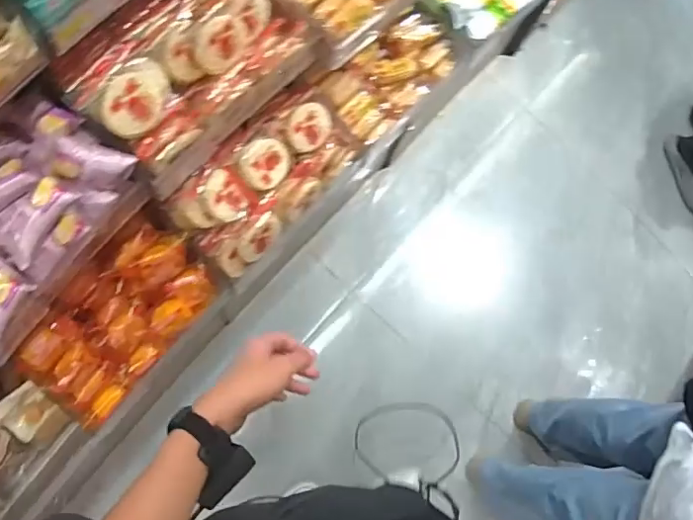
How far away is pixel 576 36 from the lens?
5.924 ft

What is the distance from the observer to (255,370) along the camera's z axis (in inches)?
22.54

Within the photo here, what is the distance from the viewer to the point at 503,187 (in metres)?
1.696

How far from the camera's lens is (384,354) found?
1542 mm

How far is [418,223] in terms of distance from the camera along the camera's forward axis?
1626mm

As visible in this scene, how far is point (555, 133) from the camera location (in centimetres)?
176.0

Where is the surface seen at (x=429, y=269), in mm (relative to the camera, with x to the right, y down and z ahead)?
(221, 23, 1619)

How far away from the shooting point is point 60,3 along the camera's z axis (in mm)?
536

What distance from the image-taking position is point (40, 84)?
651 millimetres

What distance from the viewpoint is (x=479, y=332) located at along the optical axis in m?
1.608

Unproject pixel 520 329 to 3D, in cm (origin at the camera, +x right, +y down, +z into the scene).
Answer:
(47.9, 18.2, 162.0)

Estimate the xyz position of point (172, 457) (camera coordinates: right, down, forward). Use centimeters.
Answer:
(-14.8, 16.4, 48.1)
